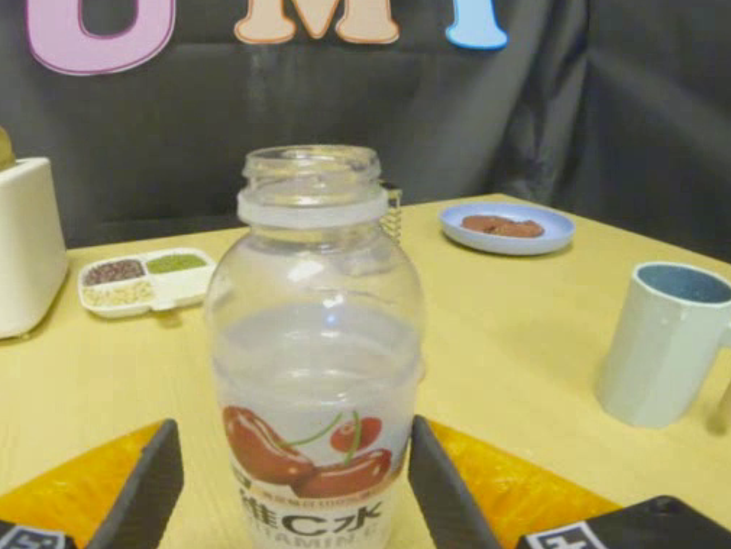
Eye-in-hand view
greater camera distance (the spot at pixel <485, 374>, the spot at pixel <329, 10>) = spot at pixel <329, 10>
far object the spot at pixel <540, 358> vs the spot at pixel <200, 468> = spot at pixel <540, 358>
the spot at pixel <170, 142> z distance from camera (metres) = 0.708
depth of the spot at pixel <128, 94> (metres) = 0.638
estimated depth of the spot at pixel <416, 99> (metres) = 0.903
